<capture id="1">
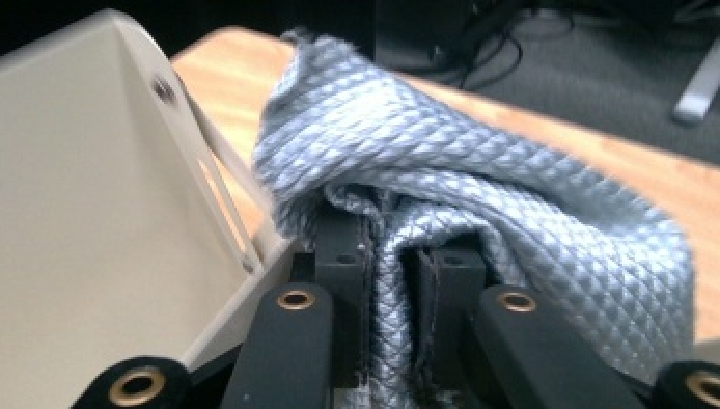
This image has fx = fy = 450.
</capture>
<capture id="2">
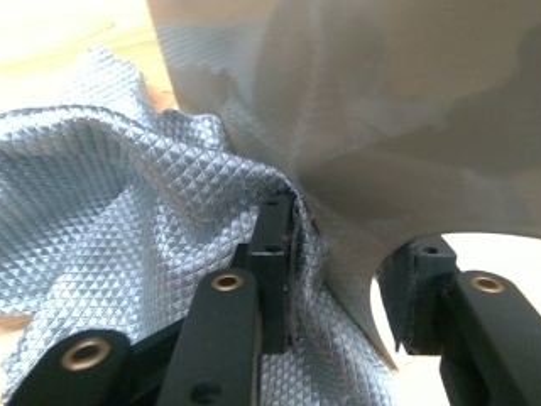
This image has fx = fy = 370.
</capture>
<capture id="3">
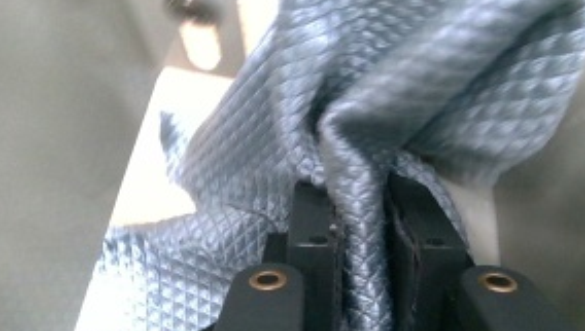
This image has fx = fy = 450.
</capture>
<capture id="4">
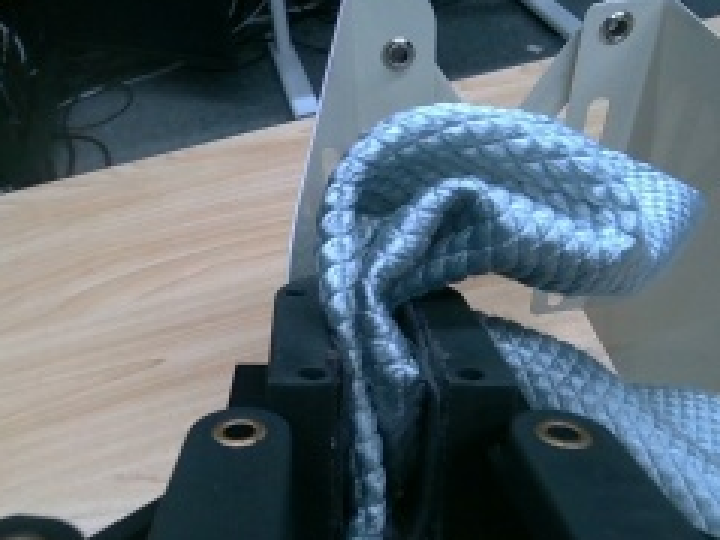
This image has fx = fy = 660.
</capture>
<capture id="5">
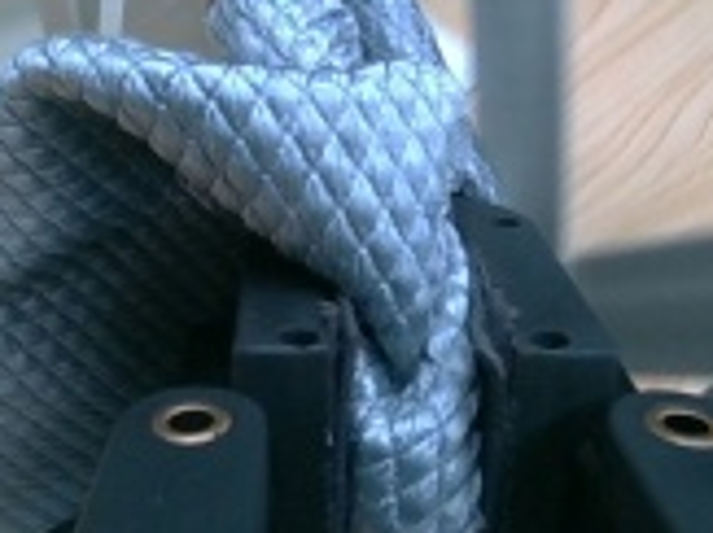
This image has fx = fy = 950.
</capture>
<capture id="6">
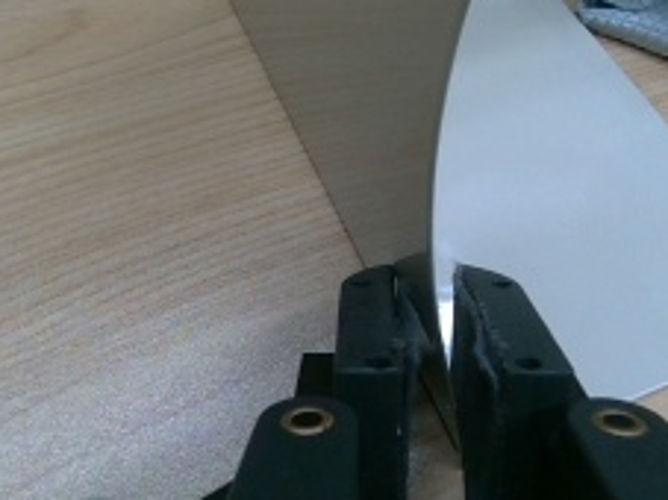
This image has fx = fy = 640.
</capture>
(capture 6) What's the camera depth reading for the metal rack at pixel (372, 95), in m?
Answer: Its depth is about 0.089 metres.
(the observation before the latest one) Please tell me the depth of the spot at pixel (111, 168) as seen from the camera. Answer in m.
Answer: About 0.094 metres from the camera.
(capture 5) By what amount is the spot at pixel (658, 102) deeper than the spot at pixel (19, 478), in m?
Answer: Estimated 0.187 metres.
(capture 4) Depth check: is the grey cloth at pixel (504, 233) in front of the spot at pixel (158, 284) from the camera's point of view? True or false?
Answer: True.
